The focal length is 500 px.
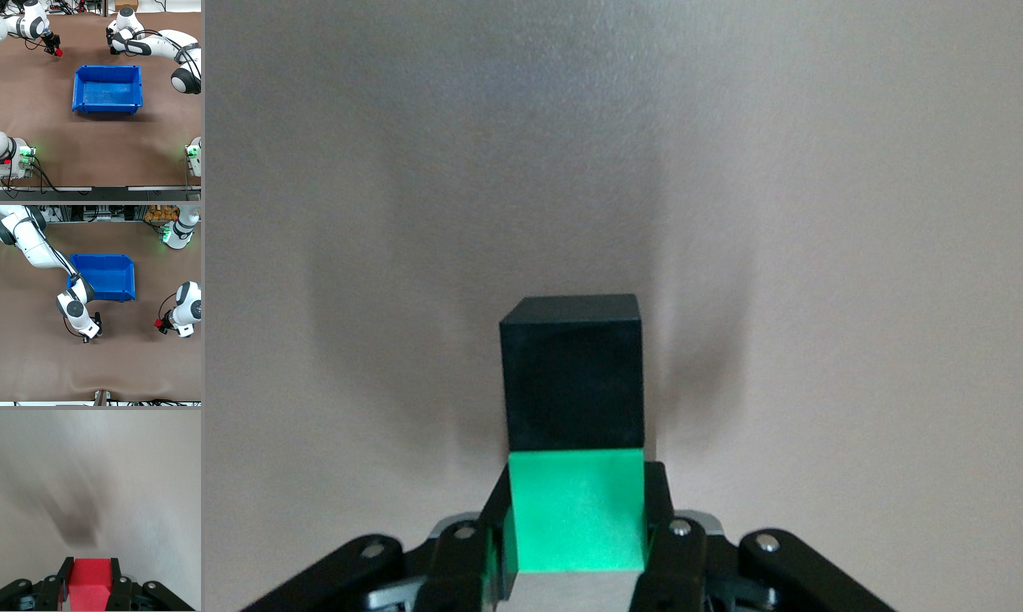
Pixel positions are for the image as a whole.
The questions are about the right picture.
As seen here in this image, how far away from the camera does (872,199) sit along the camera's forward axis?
159 mm

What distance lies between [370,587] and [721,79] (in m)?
0.161

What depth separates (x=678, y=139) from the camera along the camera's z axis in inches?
6.02

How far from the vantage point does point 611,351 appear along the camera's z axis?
0.405 feet

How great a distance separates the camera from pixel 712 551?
0.114m

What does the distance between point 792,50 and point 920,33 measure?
0.042 metres

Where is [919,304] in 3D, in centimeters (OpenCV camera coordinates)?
(10.1, -0.1, 16.4)

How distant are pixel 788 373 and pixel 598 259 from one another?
7.3 centimetres

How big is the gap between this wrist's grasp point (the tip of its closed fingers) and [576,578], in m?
0.032

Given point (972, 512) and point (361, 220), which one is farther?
point (972, 512)

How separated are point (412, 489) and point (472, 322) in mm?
58

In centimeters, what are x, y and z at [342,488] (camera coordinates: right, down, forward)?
(-8.8, 5.8, 15.6)

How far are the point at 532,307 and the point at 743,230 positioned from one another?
7.1 cm

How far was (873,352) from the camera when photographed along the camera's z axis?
0.165 metres

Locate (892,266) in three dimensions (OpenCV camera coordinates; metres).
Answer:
(0.090, -0.014, 0.162)

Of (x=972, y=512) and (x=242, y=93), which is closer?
(x=242, y=93)

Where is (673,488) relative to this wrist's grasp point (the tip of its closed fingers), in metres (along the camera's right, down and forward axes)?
(0.030, 0.001, 0.001)

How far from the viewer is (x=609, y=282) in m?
0.156

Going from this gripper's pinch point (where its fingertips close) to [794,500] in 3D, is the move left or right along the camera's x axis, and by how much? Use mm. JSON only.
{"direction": "right", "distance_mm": 71}

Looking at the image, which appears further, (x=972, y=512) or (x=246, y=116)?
(x=972, y=512)

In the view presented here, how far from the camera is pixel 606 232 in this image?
0.154 meters

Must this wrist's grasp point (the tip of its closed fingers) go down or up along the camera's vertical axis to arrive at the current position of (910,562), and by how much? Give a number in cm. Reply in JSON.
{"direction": "down", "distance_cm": 3.1}

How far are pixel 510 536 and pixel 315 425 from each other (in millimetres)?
75

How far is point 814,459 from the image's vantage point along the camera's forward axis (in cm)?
16.7

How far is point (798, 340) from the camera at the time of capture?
0.532ft
